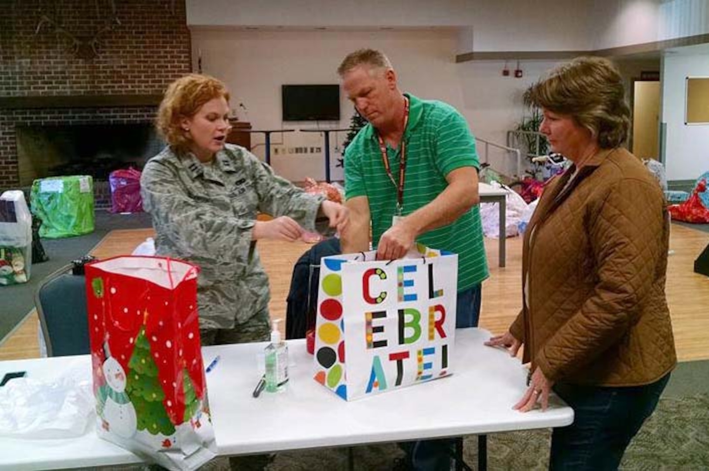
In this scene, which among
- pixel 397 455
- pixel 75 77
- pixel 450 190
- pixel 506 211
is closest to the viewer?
pixel 450 190

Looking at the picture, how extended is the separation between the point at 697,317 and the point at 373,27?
775 centimetres

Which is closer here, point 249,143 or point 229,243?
point 229,243

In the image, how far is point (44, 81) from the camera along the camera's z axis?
998 cm

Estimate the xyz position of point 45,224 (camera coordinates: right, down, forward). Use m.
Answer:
(-3.43, -0.12, 8.01)

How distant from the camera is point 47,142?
1071 cm

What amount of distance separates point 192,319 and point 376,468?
1.56 m

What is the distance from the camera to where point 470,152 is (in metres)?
2.07

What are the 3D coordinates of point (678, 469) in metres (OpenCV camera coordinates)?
(1.20, 0.87, 2.68)

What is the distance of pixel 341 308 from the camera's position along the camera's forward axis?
1.64m

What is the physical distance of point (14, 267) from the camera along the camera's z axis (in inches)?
228

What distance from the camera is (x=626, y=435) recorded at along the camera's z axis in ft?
5.27

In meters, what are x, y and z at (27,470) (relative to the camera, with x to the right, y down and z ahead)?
(-0.66, 0.48, 1.46)

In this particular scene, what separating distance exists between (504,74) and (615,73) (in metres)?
11.1

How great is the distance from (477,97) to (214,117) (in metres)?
10.6

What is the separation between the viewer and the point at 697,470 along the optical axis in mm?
2666

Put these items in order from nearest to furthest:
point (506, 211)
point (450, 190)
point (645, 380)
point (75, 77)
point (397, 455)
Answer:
point (645, 380) < point (450, 190) < point (397, 455) < point (506, 211) < point (75, 77)

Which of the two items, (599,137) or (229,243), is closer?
(599,137)

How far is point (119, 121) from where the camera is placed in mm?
10336

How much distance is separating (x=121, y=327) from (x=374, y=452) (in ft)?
5.52

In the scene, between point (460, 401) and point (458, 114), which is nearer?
point (460, 401)

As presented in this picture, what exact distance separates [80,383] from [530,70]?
38.1 ft

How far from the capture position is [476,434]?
1.55m
